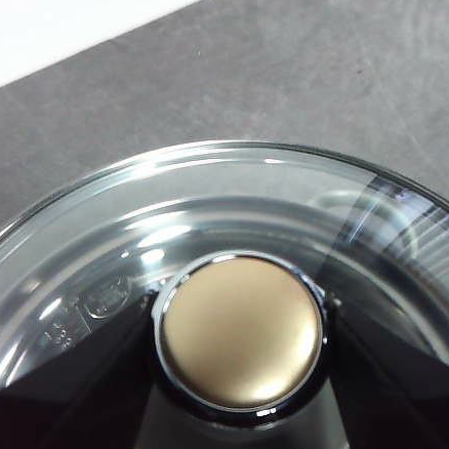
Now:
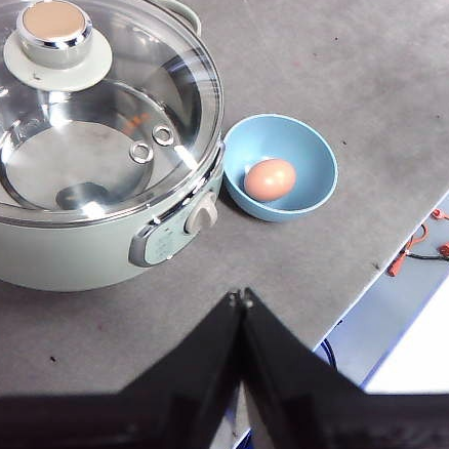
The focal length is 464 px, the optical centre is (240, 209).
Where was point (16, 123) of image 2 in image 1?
hidden
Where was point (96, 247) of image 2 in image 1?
out of view
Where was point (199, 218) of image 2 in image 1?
out of view
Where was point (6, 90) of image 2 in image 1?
hidden
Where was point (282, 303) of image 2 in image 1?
out of view
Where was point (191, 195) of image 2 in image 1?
out of view
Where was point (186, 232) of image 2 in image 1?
out of view
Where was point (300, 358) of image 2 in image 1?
on the gripper
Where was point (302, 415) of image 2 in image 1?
on the gripper
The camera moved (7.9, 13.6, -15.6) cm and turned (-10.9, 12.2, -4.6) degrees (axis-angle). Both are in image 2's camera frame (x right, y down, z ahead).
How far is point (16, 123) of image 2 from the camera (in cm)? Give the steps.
Same point in image 1: hidden, so can't triangulate
Estimated depth ≈ 42.7 cm
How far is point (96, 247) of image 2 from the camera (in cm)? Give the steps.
Same point in image 1: out of view, so can't triangulate
Estimated depth ≈ 32.9 cm
